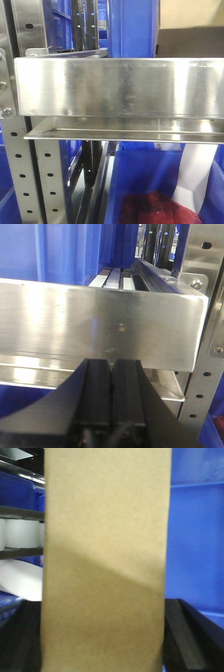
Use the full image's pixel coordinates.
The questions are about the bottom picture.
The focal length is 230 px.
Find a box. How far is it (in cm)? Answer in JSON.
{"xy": [106, 555], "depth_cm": 8.6}
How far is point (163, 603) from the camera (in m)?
0.087
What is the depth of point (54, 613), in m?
0.087
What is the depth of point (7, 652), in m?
0.070
